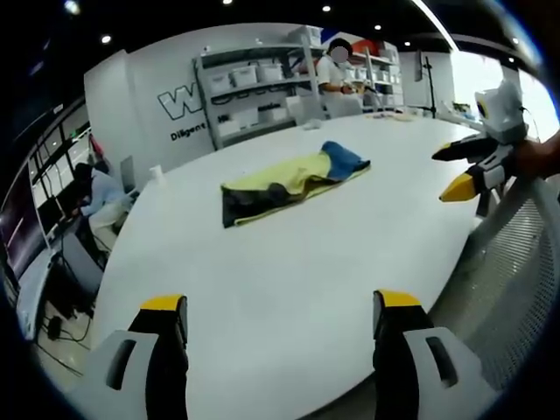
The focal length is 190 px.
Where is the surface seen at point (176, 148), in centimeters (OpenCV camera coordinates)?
(-152.8, -87.1, 222.9)

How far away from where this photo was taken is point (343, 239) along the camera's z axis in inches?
10.31

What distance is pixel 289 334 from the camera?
0.527ft

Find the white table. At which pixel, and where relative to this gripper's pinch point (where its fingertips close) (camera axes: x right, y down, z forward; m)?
[290,262], offset (0.011, 0.021, 0.123)

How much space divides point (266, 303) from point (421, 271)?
199 millimetres

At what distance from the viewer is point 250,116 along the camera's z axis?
230.7cm

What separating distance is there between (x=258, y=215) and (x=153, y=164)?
8.364 feet

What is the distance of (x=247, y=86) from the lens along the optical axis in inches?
72.70

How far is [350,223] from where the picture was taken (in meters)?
0.288

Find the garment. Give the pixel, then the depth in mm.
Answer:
[293,179], 412 mm

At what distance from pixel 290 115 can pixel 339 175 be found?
7.422 ft

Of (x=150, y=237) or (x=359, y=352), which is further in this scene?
(x=150, y=237)

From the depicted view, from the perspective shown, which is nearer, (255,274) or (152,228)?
(255,274)

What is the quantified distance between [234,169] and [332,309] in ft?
1.903

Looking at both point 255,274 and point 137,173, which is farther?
point 137,173

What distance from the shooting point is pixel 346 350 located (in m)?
0.133

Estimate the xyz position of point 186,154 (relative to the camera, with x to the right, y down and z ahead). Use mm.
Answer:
(-1396, -793, 2340)

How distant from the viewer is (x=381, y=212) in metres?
0.294

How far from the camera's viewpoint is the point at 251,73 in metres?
1.805
